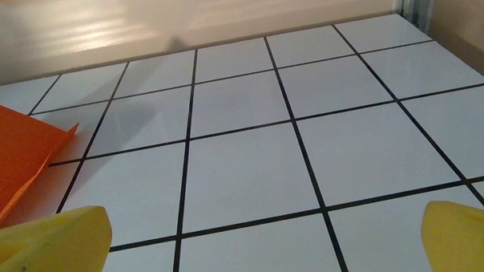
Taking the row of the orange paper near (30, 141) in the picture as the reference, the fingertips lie below it.
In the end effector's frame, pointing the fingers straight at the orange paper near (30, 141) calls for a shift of 211 mm left and 87 mm down.
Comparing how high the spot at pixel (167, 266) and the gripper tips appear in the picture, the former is lower.
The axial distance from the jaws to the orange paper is 175 mm.
